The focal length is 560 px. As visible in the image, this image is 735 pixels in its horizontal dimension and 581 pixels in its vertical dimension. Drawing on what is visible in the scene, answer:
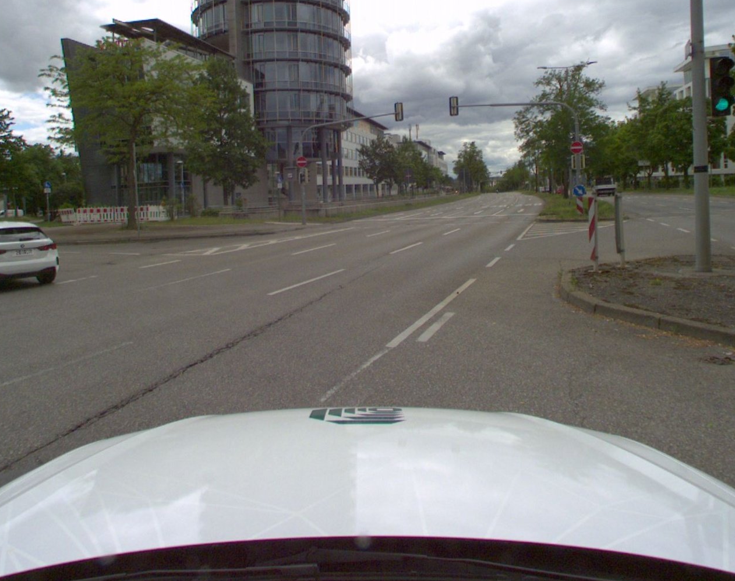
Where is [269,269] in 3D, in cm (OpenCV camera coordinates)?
(-228, -51, 1305)

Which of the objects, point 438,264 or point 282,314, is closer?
point 282,314

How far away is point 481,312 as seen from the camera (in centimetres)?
746

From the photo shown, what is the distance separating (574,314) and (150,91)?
2384cm

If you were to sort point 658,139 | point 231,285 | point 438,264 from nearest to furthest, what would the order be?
point 231,285, point 438,264, point 658,139

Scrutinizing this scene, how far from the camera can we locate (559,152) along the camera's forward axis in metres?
33.0

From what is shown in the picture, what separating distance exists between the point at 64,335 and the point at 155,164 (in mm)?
50163

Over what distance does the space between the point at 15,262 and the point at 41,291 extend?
33.3 inches

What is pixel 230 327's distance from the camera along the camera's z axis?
730 cm

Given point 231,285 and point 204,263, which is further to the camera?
point 204,263

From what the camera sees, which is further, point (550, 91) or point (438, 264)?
point (550, 91)

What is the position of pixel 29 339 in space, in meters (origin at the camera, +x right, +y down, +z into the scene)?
(-4.28, 0.59, 7.20)

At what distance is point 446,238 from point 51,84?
22.3 meters

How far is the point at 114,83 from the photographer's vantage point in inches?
1045

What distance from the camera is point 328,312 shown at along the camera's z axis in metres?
7.86

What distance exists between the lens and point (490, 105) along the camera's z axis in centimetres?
2771

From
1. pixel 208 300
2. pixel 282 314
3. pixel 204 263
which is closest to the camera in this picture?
pixel 282 314

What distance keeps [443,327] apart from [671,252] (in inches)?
327

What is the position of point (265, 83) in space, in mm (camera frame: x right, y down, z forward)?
(-12008, -23728, 62702)

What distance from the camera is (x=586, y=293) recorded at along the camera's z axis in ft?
25.2

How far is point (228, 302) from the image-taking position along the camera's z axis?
8.88 metres

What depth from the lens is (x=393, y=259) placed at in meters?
13.6

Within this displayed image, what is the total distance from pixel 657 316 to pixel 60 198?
50.4 meters
